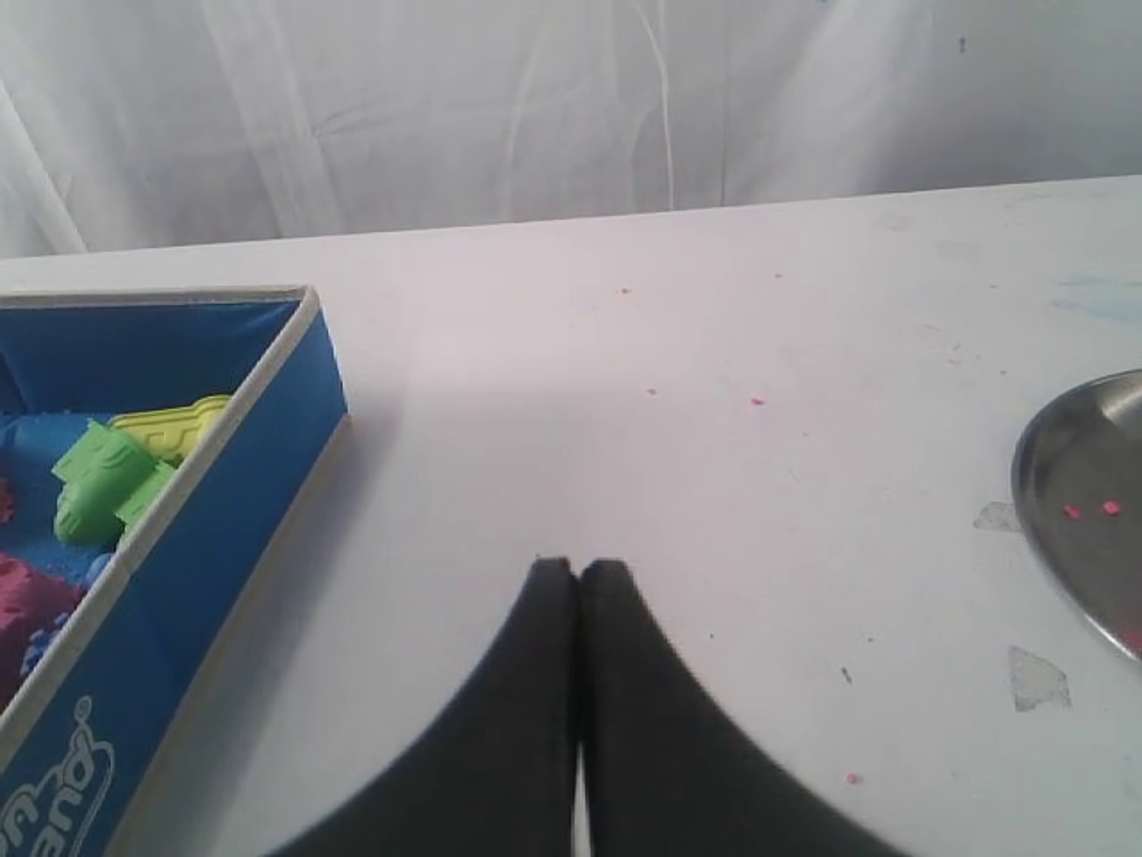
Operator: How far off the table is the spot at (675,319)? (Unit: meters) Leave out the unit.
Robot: 0.000
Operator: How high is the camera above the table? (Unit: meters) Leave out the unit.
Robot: 0.301
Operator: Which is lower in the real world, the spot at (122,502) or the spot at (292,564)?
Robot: spot at (292,564)
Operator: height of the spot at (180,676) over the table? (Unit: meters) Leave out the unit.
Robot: 0.018
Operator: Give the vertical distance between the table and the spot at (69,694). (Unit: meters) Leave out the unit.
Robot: 0.071
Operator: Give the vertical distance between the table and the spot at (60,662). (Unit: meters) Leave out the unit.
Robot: 0.082
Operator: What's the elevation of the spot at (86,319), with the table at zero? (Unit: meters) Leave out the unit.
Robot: 0.073
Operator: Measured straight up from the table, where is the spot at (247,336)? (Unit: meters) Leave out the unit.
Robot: 0.061
